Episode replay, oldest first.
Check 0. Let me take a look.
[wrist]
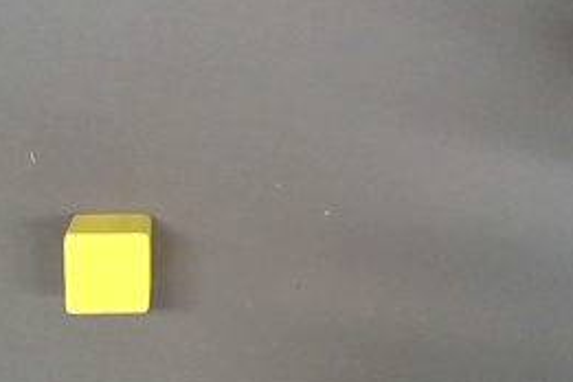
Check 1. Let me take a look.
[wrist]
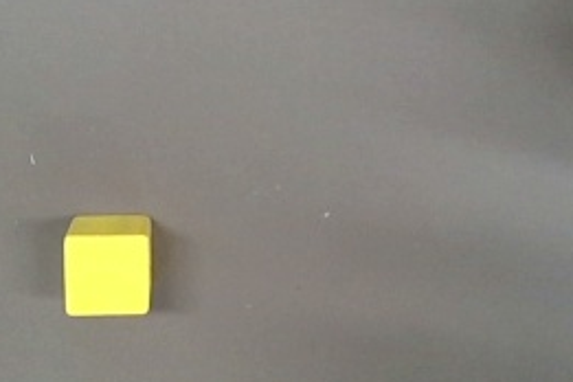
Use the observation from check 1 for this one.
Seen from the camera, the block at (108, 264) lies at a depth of 50.3cm.
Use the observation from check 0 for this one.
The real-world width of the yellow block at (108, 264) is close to 5.3cm.
